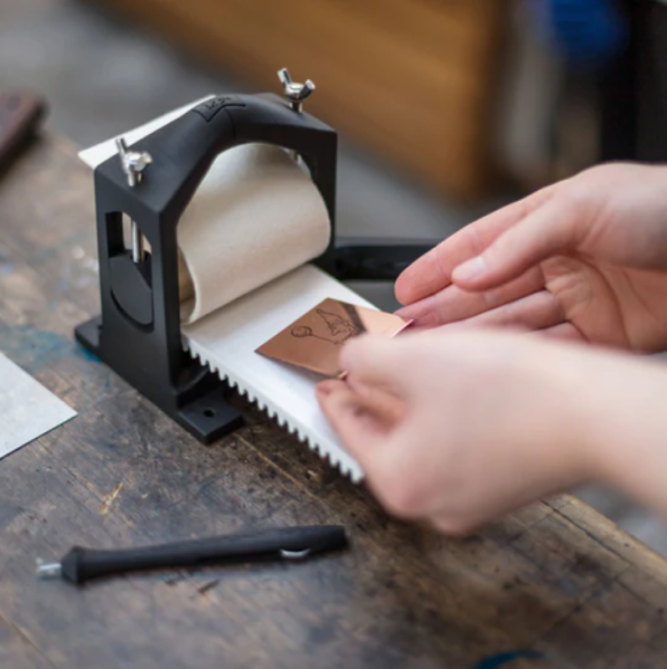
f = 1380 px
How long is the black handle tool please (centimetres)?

9.3cm

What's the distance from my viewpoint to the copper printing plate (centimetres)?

45.9cm

